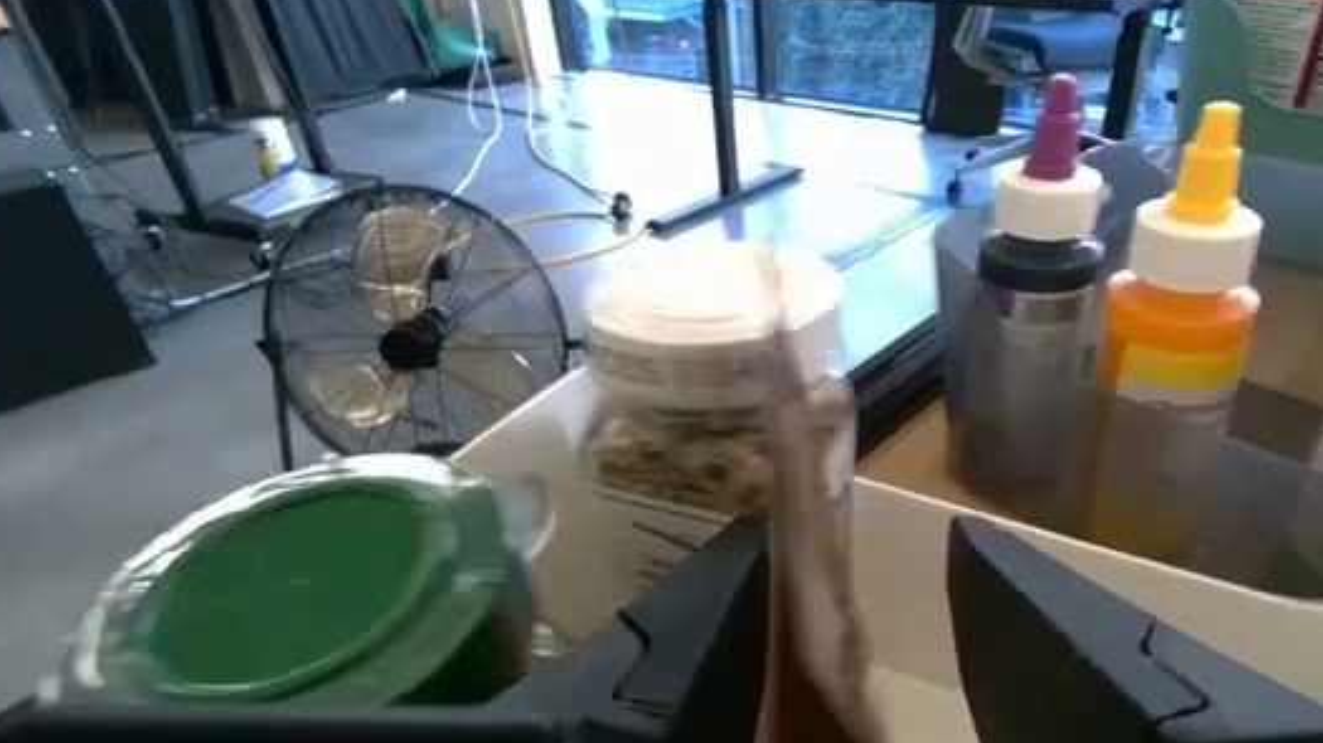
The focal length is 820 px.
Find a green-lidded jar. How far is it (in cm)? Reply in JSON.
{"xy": [308, 575], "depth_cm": 8.4}
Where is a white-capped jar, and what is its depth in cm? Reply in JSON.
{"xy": [701, 401], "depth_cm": 12.8}
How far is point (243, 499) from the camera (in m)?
0.095
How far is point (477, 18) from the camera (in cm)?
408.5
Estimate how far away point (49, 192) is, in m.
1.869
